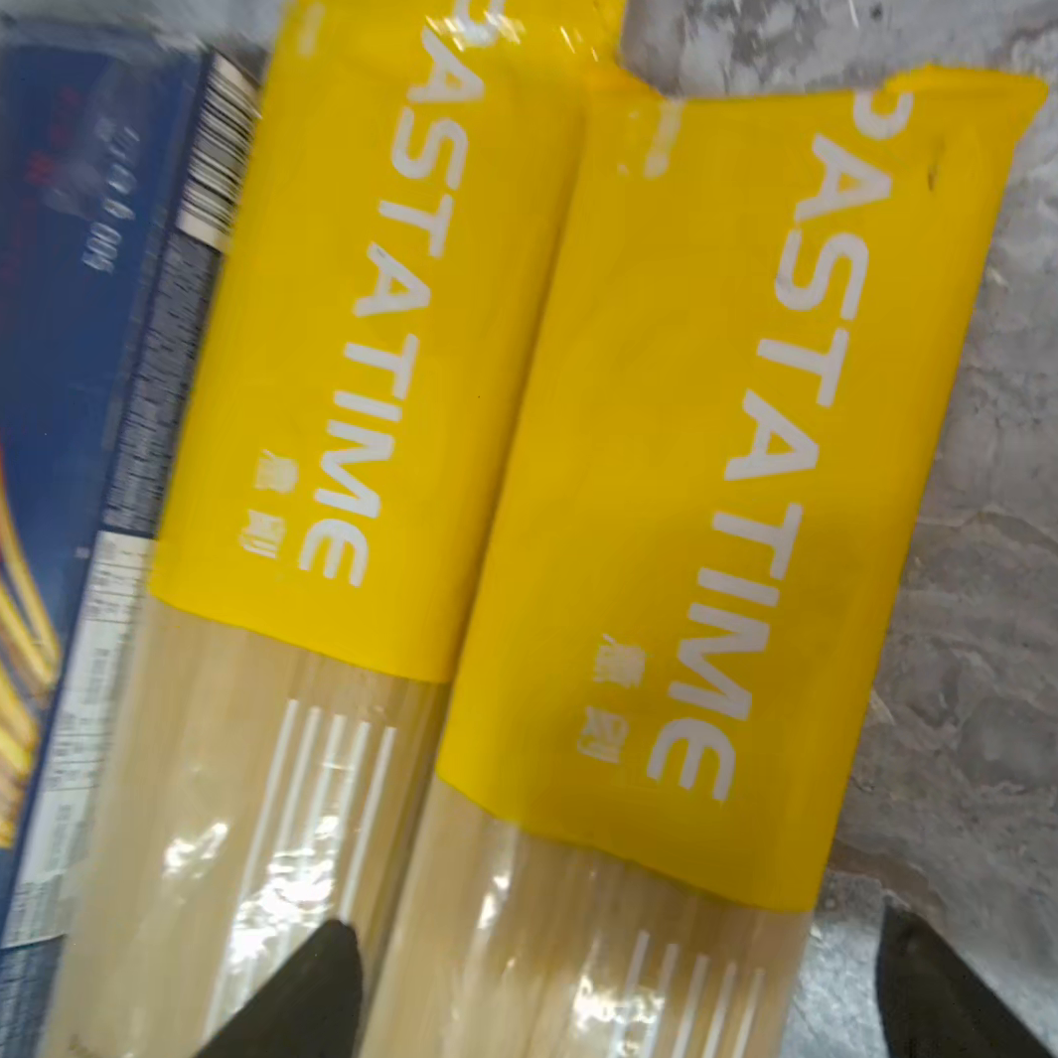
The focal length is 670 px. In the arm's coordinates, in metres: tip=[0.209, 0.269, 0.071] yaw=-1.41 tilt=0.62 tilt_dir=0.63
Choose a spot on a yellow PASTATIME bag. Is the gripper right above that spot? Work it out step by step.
Yellow PASTATIME bag: pixel (772, 256)
Going straight down, the gripper lands at: (653, 877)
Error right in the picture ≈ 0.024 m
Error up in the picture ≈ 0.105 m
Picture right, in the arm's axes = (cos(yaw), sin(yaw)) = (cos(-1.41), sin(-1.41)) = (0.160, -0.987)
Picture up, in the arm's axes = (-sin(yaw), cos(yaw)) = (0.987, 0.160)
Move = error right · picture right + error up · picture up = 0.024 · (0.160, -0.987) + 0.105 · (0.987, 0.160) = (0.107, -0.007) m
New position = tip + move = (0.209, 0.269) + (0.107, -0.007) = (0.316, 0.262) m
Distance to move = √(0.107² + (-0.007)²) = 0.107 m
Lined up (within 0.02 m)? 0.107 ≥ 0.02, so no
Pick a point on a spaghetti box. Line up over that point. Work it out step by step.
Spaghetti box: pixel (110, 170)
Going straight down, the gripper lands at: (653, 877)
Error right in the picture ≈ -0.122 m
Error up in the picture ≈ 0.141 m
Picture right, in the arm's axes = (cos(yaw), sin(yaw)) = (cos(-1.41), sin(-1.41)) = (0.160, -0.987)
Picture up, in the arm's axes = (-sin(yaw), cos(yaw)) = (0.987, 0.160)
Move = error right · picture right + error up · picture up = -0.122 · (0.160, -0.987) + 0.141 · (0.987, 0.160) = (0.120, 0.143) m
New position = tip + move = (0.209, 0.269) + (0.120, 0.143) = (0.329, 0.412) m
Distance to move = √(0.120² + 0.143²) = 0.187 m
Lined up to begin with (within 0.02 m)? 0.187 ≥ 0.02, so no
